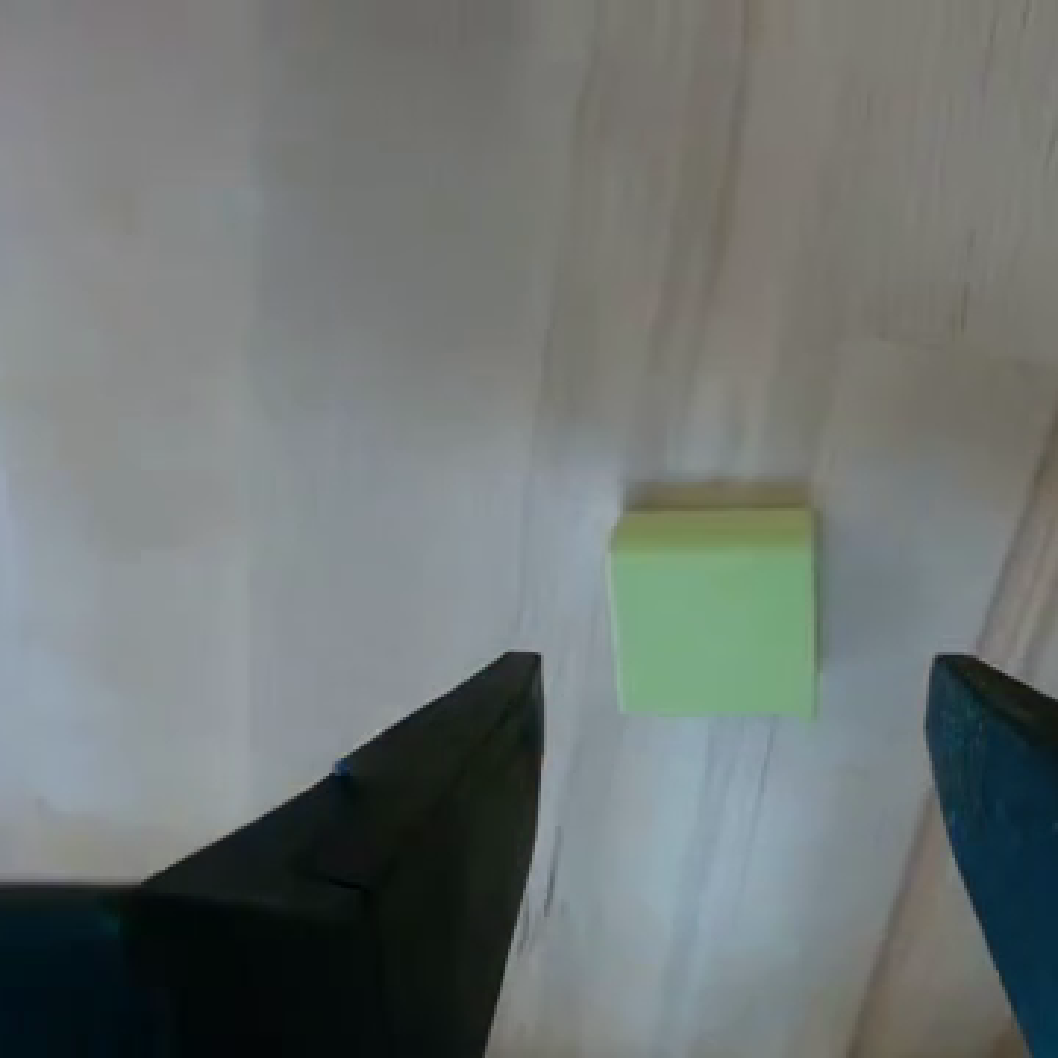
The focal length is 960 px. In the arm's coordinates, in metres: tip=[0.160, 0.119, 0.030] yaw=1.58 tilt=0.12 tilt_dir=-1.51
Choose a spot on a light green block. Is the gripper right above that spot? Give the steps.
Light green block: at (712, 568)
Spot straight below the gripper: (763, 590)
Error right in the image: about -0.008 m
Error up in the image: about 0.003 m
Image right, in the arm's axes = (cos(yaw), sin(yaw)) = (cos(1.58), sin(1.58)) = (-0.009, 1.000)
Image up, in the arm's axes = (-sin(yaw), cos(yaw)) = (-1.000, -0.009)
Move = error right * image right + error up * image up = -0.008 * (-0.009, 1.000) + 0.003 * (-1.000, -0.009) = (-0.003, -0.008) m
Target = tip + move = (0.160, 0.119) + (-0.003, -0.008) = (0.157, 0.111) m
Distance to move = sqrt((-0.003)^2 + (-0.008)^2) = 0.009 m
Lined up (within 0.02 m)? 0.009 < 0.02, so yes
